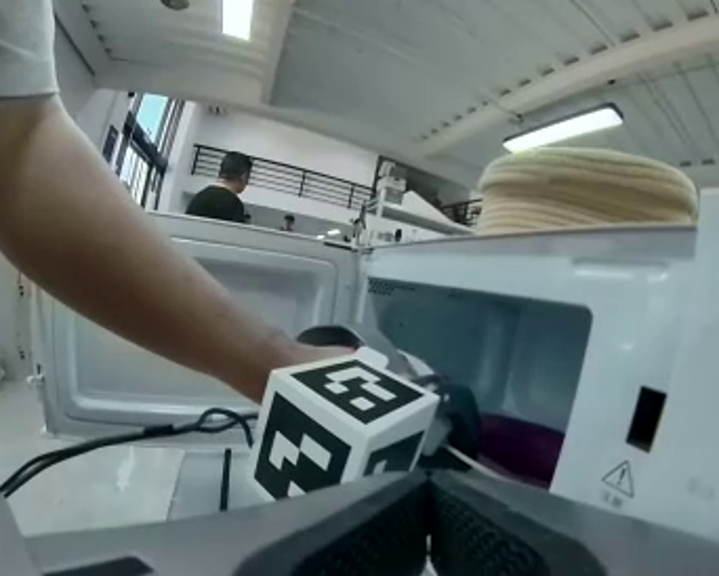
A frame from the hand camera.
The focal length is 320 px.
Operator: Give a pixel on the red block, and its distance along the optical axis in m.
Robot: not visible
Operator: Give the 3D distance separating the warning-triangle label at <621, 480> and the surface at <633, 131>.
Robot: 3.25 metres
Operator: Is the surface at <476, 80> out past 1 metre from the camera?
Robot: yes
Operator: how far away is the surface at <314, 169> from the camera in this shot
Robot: 5.89 metres
